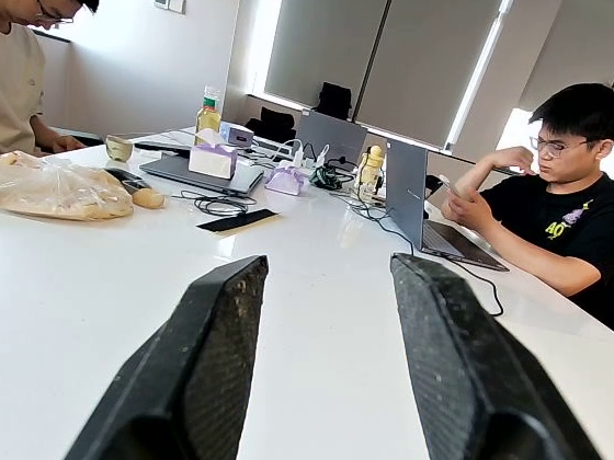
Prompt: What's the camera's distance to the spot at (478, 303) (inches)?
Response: 2.6 inches

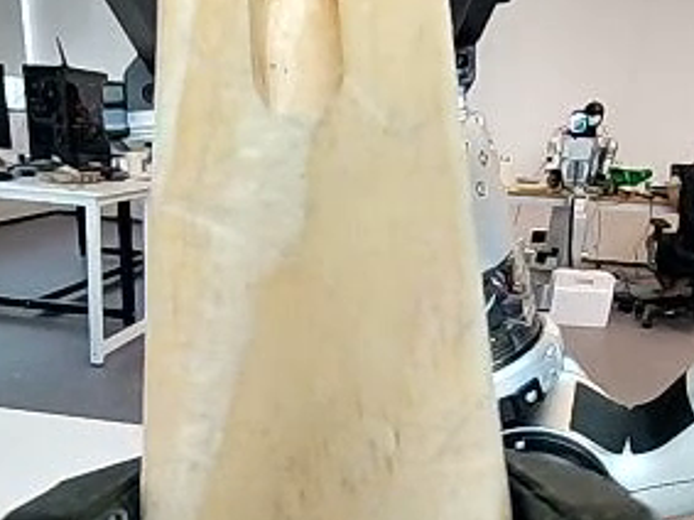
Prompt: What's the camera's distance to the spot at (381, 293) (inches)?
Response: 3.1 inches

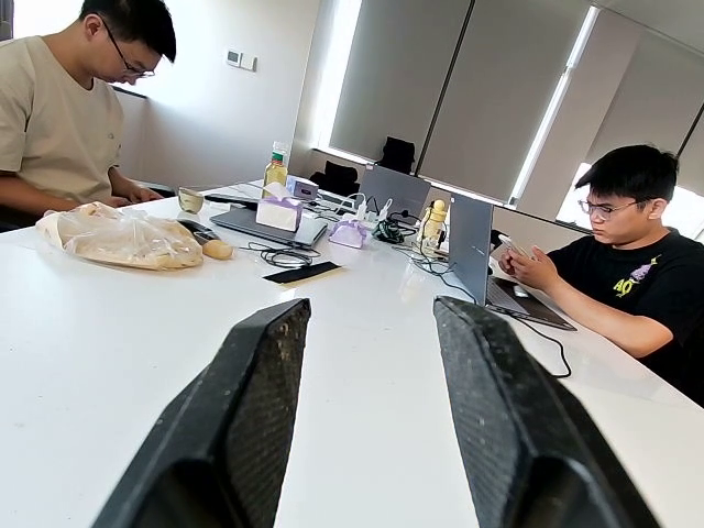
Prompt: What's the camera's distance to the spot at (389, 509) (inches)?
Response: 9.5 inches

